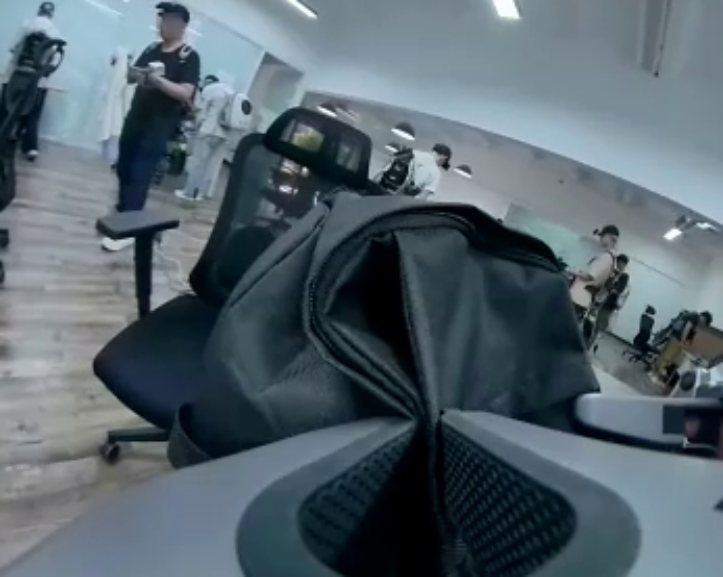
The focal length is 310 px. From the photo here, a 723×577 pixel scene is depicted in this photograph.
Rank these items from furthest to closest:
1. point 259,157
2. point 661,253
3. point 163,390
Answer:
1. point 661,253
2. point 259,157
3. point 163,390

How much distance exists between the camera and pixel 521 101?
9.626ft

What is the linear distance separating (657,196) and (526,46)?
230.6 cm

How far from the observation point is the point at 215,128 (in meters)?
3.362

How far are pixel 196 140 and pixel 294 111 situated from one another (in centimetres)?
342.0

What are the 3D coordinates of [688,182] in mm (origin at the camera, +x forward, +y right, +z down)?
(1949, 3141, -999)

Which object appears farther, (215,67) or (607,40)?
(215,67)

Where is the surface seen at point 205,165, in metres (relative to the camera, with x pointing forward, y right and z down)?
(3.666, -1.993, -1.487)

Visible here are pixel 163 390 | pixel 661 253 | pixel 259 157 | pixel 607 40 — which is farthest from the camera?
pixel 661 253

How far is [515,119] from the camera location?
302.5 cm

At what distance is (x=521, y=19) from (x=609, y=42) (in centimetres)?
105.5

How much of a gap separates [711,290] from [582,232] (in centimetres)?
250.7

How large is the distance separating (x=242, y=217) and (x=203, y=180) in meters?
3.368

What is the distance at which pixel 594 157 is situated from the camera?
254.1cm

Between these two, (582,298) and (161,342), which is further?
(582,298)

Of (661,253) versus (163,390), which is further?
(661,253)

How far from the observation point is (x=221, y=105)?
10.708 ft

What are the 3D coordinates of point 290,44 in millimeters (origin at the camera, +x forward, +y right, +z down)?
(4573, -1381, -4147)

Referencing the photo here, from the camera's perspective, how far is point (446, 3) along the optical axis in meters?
3.012

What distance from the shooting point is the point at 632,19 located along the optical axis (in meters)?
1.602

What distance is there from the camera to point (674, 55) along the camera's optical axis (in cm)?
154.6

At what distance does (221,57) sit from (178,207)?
264.5 centimetres

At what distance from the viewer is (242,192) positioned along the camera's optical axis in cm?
98.7
